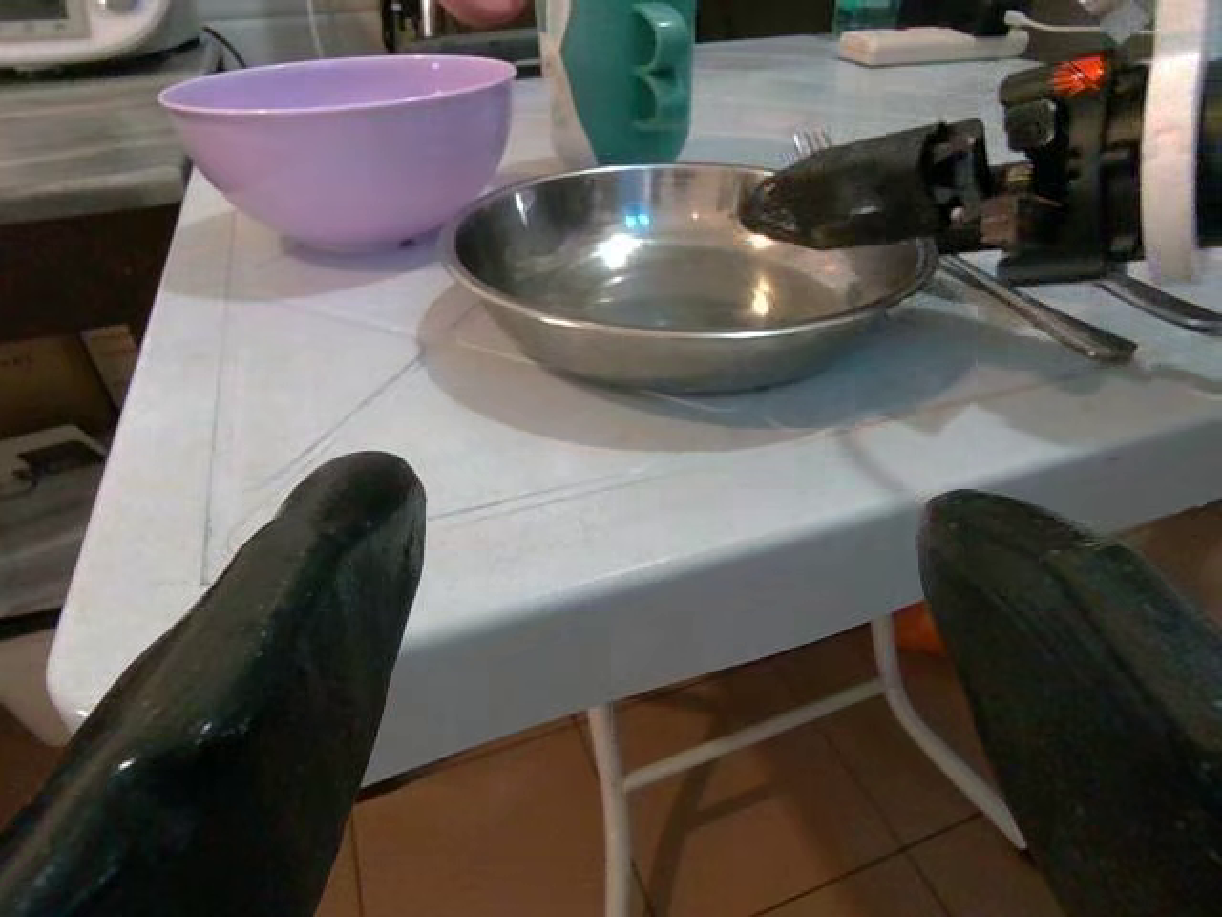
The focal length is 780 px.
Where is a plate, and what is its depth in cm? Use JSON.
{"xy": [669, 270], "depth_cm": 28.8}
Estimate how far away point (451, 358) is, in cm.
24.6
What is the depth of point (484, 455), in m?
0.201
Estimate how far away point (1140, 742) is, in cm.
6.0
